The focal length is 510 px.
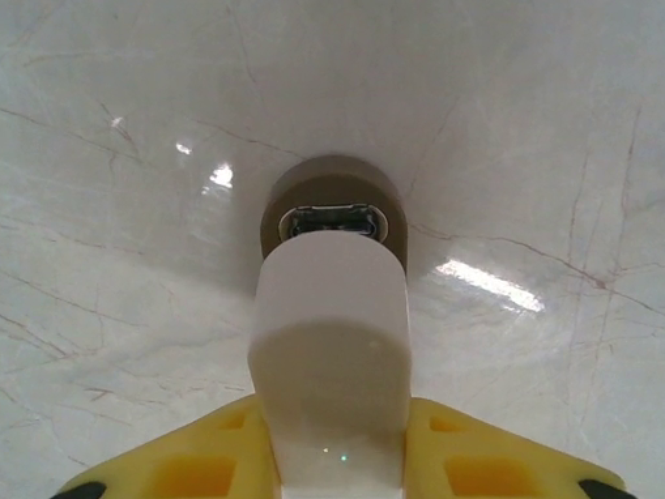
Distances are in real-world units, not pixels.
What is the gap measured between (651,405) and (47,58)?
15.2 centimetres

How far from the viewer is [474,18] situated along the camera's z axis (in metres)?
0.083

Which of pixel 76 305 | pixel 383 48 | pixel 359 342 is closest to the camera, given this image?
pixel 359 342

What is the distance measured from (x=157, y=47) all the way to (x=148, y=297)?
0.053m

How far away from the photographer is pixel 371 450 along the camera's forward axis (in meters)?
0.078

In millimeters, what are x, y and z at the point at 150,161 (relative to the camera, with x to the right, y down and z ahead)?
(-34, -17, 97)

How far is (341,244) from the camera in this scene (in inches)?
2.85

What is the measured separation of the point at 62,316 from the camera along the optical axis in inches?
4.58

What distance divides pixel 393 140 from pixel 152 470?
0.065 metres

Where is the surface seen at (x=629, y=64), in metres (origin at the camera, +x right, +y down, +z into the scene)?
(0.051, -0.032, 0.086)

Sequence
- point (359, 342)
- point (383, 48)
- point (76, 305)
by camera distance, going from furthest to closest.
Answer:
point (76, 305), point (383, 48), point (359, 342)

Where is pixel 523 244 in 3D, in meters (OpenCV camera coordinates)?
(0.039, -0.001, 0.104)

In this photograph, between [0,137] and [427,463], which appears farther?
[0,137]

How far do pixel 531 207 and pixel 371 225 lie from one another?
34 mm

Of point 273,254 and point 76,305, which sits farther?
point 76,305

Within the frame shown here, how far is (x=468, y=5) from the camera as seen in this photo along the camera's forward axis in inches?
3.22

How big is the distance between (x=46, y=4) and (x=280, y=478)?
0.082 meters

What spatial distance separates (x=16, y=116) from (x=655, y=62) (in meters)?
0.114

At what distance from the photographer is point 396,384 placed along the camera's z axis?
0.231 feet

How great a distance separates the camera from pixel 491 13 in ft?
0.270

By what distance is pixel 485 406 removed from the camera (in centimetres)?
12.8

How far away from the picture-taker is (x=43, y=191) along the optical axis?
0.330ft

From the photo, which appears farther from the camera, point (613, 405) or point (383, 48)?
point (613, 405)
